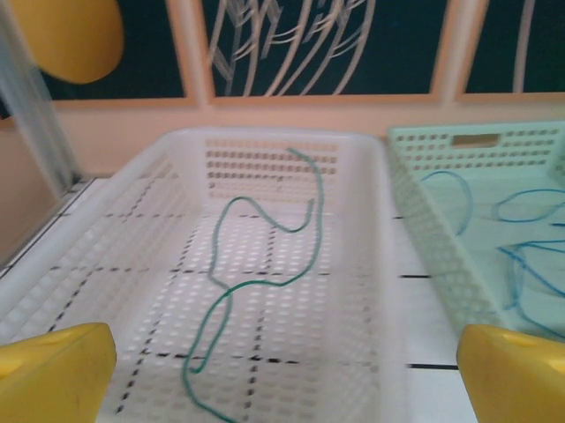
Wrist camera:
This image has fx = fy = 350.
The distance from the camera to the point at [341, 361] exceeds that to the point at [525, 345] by 21.1 cm.
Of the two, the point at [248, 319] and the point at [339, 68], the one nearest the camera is the point at [248, 319].
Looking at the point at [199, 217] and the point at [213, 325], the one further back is the point at [199, 217].
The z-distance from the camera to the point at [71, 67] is 49.8 cm.
